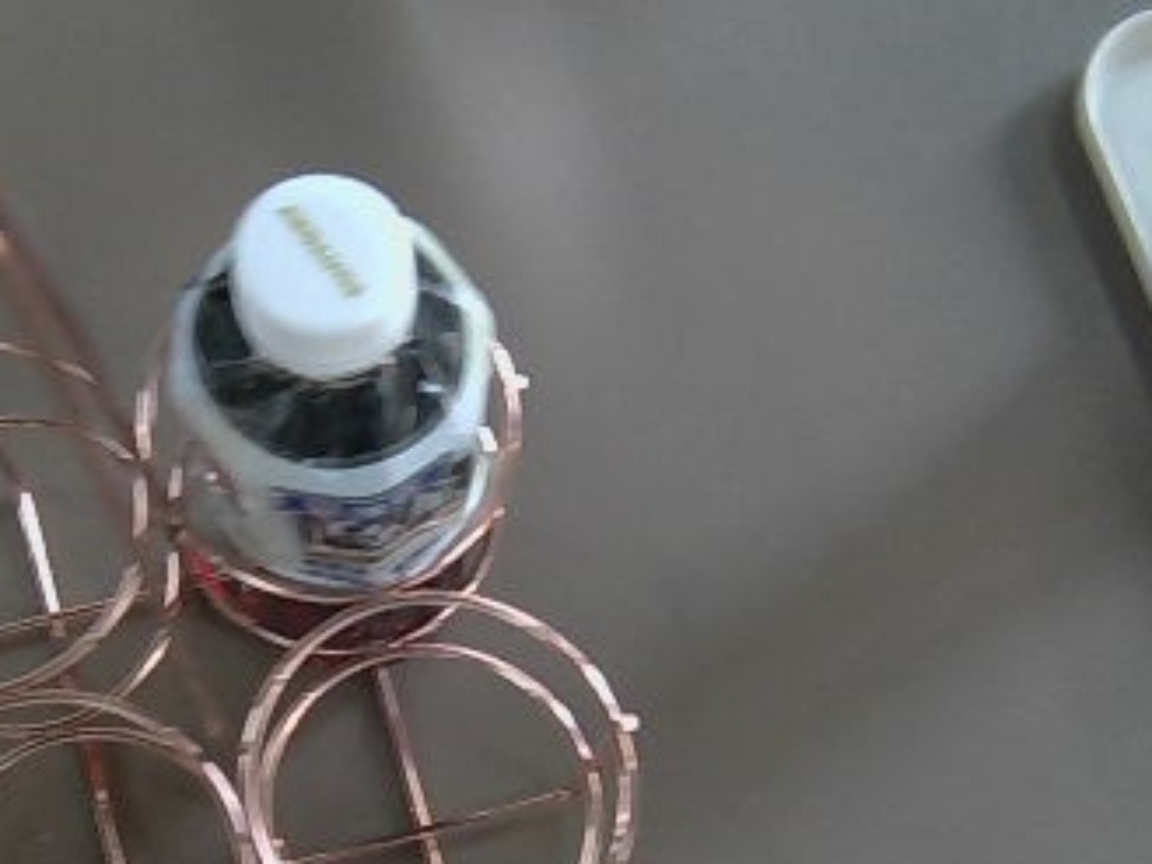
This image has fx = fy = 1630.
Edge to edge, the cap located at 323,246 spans 3.1 centimeters.
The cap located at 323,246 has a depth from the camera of 27.1 centimeters.
